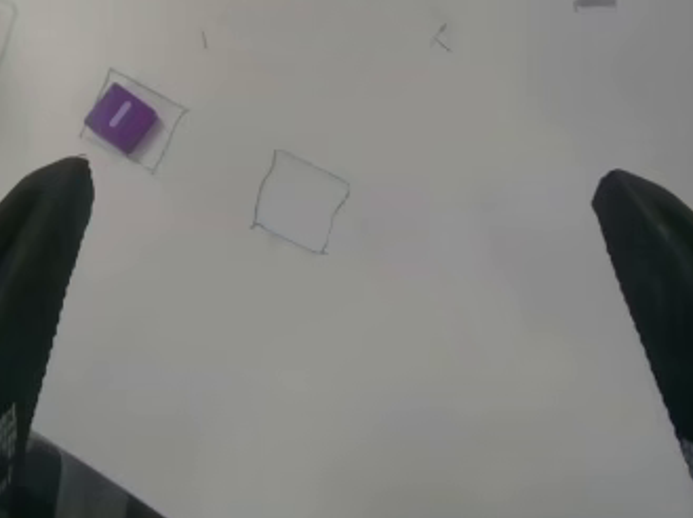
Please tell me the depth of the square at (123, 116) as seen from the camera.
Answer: 392 mm
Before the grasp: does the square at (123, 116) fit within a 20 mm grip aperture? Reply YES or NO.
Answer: NO
